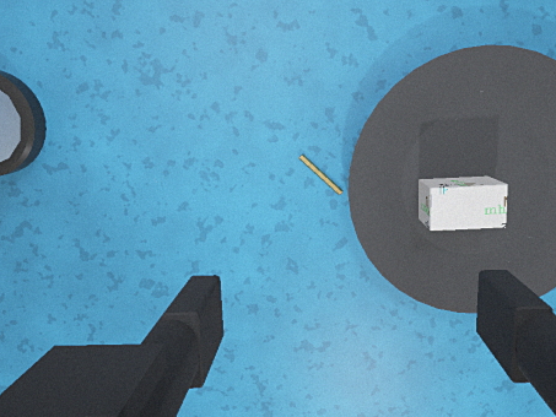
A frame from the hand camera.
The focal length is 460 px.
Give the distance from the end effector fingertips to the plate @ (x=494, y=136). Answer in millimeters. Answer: The distance separating the plate @ (x=494, y=136) from the fingertips is 309 millimeters.
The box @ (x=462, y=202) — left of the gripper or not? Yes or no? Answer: no
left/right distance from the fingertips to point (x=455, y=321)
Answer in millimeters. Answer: To be in line with point (x=455, y=321), the fingertips should slide 123 millimeters to the right.
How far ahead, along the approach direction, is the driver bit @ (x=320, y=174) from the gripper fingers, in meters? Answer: The forward distance from the fingertips along the gripper's pointing direction to the driver bit @ (x=320, y=174) is 0.268 meters.
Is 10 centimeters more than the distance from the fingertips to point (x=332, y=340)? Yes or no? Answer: no
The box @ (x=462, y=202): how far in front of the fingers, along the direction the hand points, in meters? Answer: The along-axis distance from the fingertips to the box @ (x=462, y=202) works out to 0.229 meters.
